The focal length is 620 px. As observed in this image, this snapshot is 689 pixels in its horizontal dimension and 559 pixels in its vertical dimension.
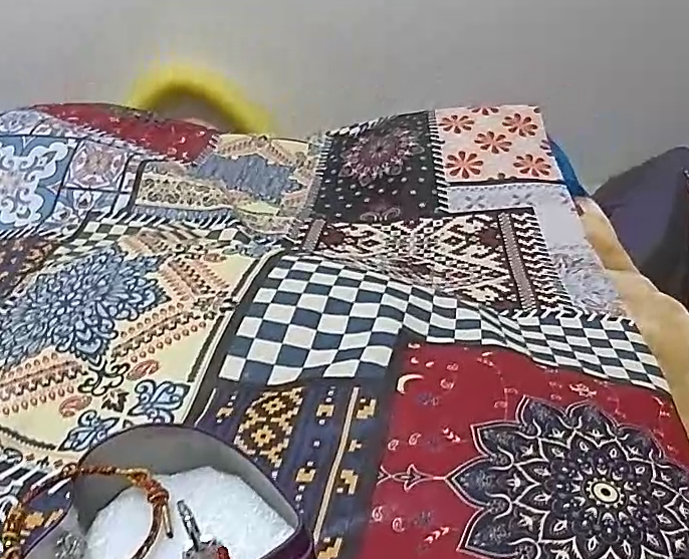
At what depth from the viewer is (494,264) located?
0.522m

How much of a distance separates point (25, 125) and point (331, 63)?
0.845 meters

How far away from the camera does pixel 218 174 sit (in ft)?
2.305

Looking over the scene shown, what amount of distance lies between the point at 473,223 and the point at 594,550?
435mm

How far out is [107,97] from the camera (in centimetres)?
139.7

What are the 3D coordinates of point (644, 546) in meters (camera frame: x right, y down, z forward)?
(0.114, 0.087, 0.193)

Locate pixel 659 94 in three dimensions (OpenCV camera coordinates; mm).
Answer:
(777, -484, 1335)

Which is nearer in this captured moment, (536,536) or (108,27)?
(536,536)

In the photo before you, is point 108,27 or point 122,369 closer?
point 122,369

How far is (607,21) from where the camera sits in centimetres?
126.2

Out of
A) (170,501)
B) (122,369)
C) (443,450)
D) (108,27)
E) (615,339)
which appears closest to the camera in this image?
(170,501)

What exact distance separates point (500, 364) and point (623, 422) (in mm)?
67

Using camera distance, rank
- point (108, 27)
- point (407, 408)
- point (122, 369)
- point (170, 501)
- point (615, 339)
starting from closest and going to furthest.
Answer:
1. point (170, 501)
2. point (407, 408)
3. point (122, 369)
4. point (615, 339)
5. point (108, 27)

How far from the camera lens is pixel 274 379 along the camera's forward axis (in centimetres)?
30.3

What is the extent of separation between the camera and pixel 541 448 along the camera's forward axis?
240 mm

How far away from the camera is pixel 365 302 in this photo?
354 mm

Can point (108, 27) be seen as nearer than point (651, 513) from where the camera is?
No

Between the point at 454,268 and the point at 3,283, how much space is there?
394mm

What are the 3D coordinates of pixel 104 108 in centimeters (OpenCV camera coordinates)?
(-30.4, -24.2, 77.1)

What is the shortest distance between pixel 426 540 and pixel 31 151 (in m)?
0.608

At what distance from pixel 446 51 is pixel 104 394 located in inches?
49.03

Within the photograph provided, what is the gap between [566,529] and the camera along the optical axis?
201 mm

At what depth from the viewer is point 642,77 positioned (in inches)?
52.01
